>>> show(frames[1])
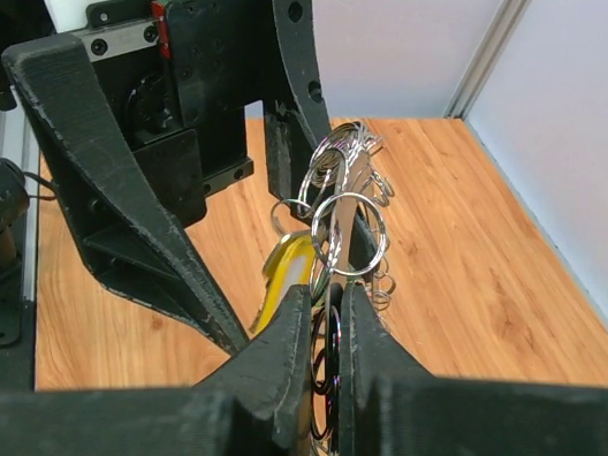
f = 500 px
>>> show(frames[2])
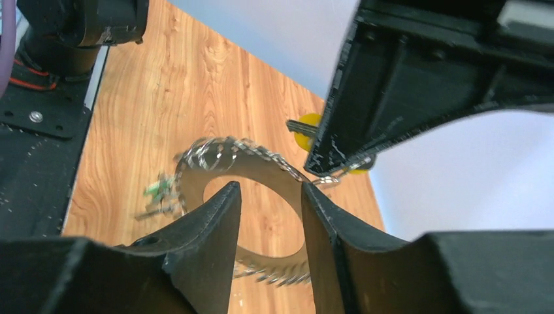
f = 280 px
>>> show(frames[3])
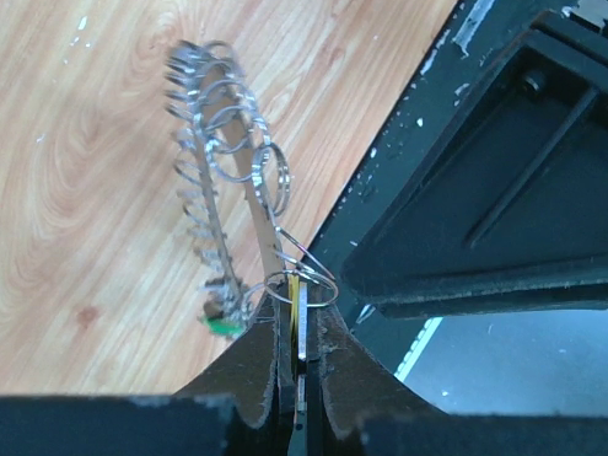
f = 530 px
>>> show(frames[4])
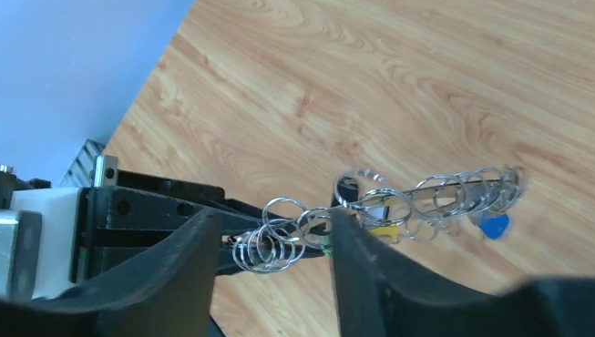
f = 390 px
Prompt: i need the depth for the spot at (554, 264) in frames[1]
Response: 73.1 centimeters

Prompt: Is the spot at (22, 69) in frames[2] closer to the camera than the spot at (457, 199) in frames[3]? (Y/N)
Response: N

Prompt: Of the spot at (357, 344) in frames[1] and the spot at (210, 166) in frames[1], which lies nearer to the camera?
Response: the spot at (357, 344) in frames[1]

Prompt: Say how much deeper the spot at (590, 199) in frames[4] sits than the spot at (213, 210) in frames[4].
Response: 11.5 centimeters

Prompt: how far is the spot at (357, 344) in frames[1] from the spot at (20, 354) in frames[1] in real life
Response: 48.9 centimeters

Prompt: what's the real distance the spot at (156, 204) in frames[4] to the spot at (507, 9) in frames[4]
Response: 38.7 centimeters

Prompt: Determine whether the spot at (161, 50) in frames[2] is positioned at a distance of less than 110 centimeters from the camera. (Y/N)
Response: Y

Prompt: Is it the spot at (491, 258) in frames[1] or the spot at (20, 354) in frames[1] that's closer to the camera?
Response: the spot at (20, 354) in frames[1]

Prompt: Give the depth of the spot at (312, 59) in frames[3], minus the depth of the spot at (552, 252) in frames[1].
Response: -36.5 centimeters

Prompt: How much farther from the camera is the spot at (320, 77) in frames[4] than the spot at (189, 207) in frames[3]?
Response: 11.3 centimeters

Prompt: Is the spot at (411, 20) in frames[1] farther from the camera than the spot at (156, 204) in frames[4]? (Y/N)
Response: Y

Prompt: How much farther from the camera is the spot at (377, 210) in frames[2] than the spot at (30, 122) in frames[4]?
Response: 13.0 centimeters

